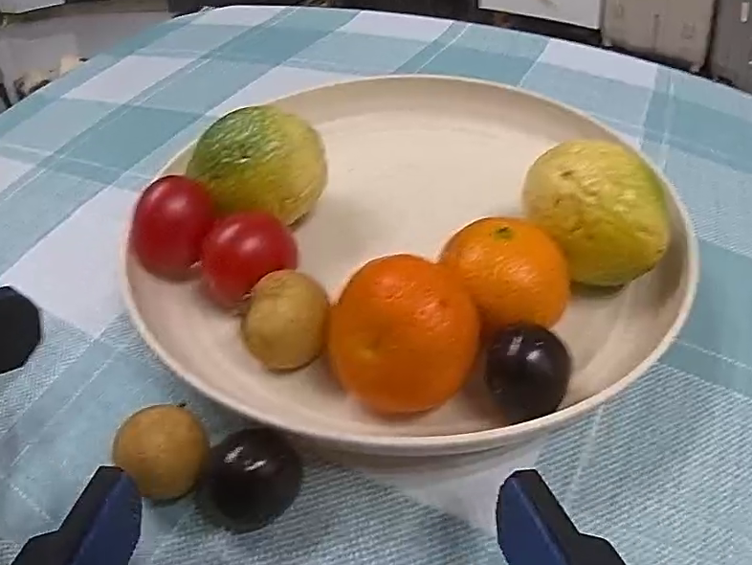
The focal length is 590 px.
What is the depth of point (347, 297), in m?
0.153
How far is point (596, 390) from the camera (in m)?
0.147
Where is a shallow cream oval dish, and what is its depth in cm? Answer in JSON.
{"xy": [424, 155], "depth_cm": 24.2}
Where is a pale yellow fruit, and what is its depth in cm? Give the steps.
Pixel: (286, 311)
Edges: (278, 370), (292, 271)
Span in the image = √((292 − 278)² + (370 − 271)²) = 100 px
Physical span ≈ 2.9 cm
Depth = focal length × physical span ÷ span in the image = 590 × 2.9 ÷ 100 = 17.1 cm
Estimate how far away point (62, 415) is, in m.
0.181
